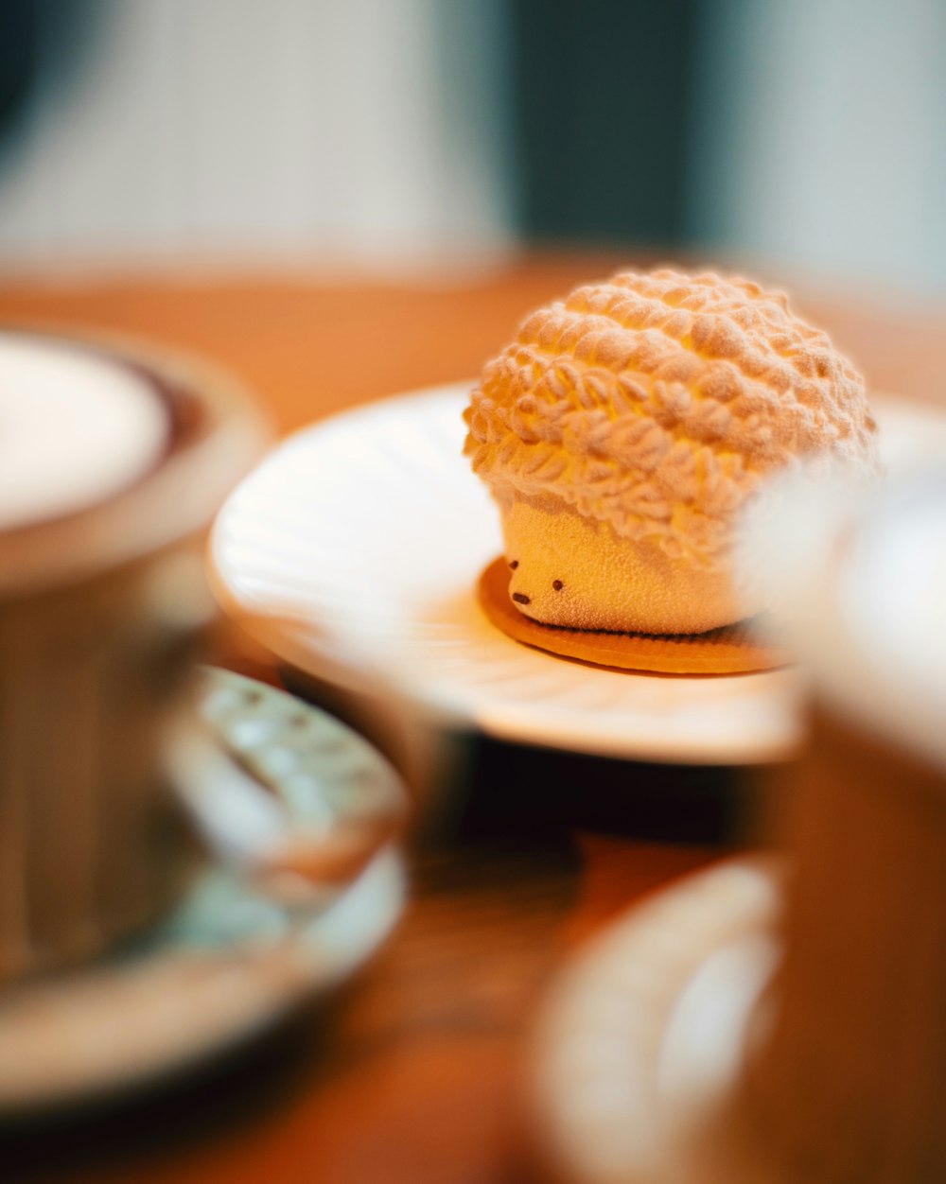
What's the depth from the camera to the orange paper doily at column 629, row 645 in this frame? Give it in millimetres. 391 mm
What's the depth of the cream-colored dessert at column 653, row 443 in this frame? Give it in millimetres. 382 mm
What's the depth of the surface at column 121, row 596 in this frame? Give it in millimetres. 275 mm
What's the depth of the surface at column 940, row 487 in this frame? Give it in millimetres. 261 mm
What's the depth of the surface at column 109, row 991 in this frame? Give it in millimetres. 273 mm
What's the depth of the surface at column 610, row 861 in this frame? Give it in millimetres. 325 mm
